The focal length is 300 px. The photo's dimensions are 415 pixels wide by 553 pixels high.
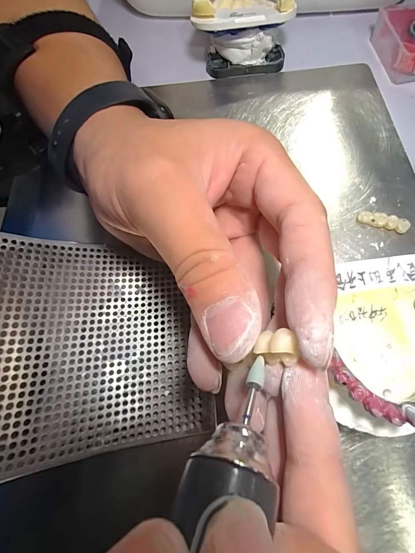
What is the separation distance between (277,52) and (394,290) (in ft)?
0.733

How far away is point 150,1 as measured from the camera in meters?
0.244

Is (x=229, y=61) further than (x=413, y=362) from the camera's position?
Yes

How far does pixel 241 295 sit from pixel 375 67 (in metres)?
0.256

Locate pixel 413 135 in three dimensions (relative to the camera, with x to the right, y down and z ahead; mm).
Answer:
(159, -107, 187)

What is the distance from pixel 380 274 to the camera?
0.124 m

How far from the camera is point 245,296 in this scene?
0.310 feet

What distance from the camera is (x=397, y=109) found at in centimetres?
19.5

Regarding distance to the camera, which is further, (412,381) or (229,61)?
(229,61)

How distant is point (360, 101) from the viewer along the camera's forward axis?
0.201 meters

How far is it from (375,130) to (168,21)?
0.759ft

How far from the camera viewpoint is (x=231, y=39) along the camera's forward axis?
203 mm

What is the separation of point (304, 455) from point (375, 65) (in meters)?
0.287

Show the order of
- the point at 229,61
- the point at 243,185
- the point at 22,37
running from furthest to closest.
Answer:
the point at 229,61, the point at 22,37, the point at 243,185

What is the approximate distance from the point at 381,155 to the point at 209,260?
0.176 m

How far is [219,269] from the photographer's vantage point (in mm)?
96

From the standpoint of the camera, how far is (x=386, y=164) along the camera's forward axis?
184 millimetres

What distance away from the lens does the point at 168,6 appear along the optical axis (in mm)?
243

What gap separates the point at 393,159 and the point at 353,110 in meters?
0.053

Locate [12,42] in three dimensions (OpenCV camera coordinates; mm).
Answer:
(-115, -142, 173)

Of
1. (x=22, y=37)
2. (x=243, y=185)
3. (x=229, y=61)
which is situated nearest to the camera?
(x=243, y=185)

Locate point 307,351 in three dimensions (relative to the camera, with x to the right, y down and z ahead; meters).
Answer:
(0.026, 0.017, 0.077)
